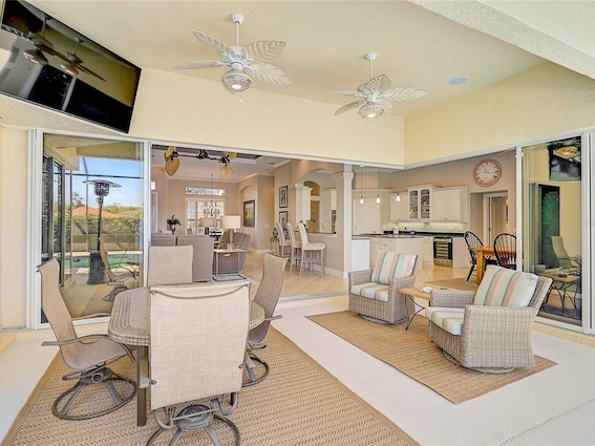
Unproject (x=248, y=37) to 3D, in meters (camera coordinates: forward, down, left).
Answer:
(3.15, -1.85, 0.50)

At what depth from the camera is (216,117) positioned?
4250mm

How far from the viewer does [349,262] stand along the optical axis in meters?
7.12

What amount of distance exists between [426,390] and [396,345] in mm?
848

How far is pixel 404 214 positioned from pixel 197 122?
293 inches

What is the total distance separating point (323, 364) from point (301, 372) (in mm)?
263

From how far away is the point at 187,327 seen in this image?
1561mm

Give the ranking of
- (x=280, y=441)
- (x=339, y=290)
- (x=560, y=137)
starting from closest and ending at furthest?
(x=280, y=441)
(x=560, y=137)
(x=339, y=290)

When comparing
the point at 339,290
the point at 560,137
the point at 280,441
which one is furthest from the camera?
the point at 339,290

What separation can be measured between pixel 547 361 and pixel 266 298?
8.76 feet

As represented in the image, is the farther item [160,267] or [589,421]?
[160,267]

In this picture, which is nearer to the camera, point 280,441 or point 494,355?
point 280,441

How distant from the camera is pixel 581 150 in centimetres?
368

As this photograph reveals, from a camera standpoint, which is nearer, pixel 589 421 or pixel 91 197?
pixel 589 421

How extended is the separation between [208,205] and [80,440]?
38.0ft

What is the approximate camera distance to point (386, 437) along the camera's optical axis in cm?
195

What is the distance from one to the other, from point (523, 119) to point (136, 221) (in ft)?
16.4

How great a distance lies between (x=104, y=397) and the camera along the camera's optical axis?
7.52ft

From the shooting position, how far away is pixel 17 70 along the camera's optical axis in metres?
2.35

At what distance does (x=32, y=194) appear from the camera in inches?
136

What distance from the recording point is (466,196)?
8428mm

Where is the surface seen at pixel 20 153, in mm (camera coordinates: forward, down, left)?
(3460, -777, 3117)

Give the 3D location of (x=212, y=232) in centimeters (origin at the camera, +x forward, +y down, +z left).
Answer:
(1258, 38, 341)
